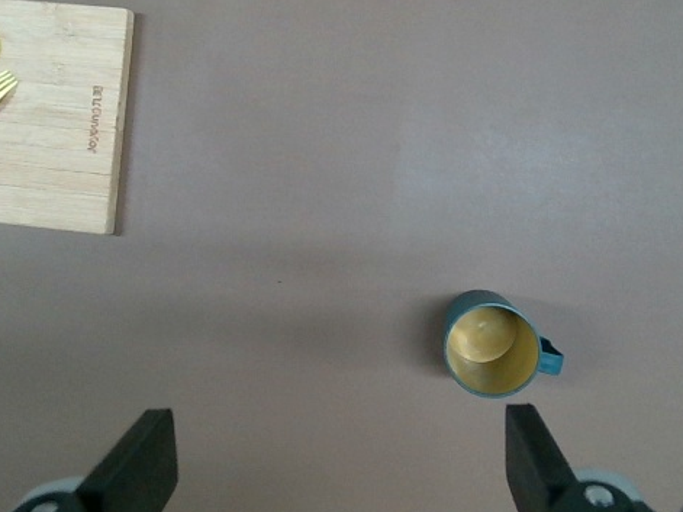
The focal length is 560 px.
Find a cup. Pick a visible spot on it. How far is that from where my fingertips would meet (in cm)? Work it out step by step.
Where the fingertips would meet: pixel (343, 414), depth ≈ 16.4 cm
Cup: pixel (495, 348), depth ≈ 56.7 cm
Forward = object depth - fingertip depth = 56.7 - 16.4 = 40.3 cm
Right of the fingertips ≈ 12.7 cm
Down from the fingertips ≈ 8.1 cm
Distance = √(forward² + right² + down²) = √(40.3² + 12.7² + 8.1²) = 43.0 cm
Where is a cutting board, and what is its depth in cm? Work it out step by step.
Pixel: (36, 164)
Edge pixels: (4, 222), (23, 2)
Size in the image = √((23 - 4)² + (222 - 2)²) = 221 px
Real size ≈ 23.7 cm
Depth = focal length × real size / size in the image = 560 × 23.7 / 221 = 60.1 cm
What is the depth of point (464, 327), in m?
0.57
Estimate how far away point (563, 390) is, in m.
0.57
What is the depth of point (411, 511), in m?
0.58
